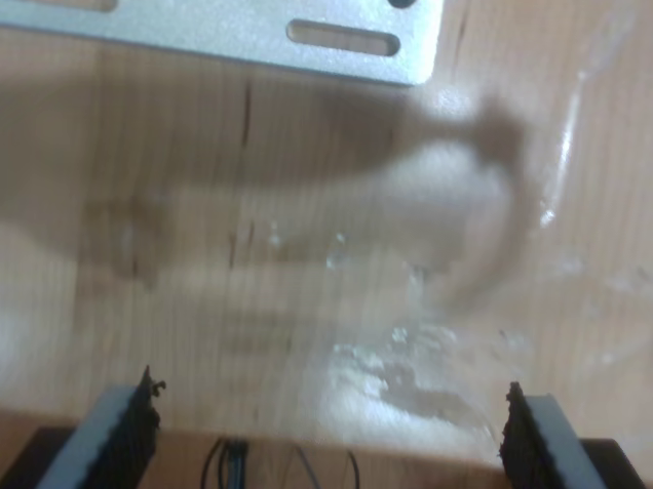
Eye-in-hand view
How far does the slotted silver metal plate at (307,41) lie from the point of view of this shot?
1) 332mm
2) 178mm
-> 2
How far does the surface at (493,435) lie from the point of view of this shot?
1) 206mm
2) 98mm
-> 1
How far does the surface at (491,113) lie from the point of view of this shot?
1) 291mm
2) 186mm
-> 2
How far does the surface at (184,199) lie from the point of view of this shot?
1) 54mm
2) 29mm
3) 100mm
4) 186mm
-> 4
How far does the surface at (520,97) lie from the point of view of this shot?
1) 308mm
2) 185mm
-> 2
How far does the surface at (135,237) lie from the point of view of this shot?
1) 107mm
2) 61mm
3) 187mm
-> 3
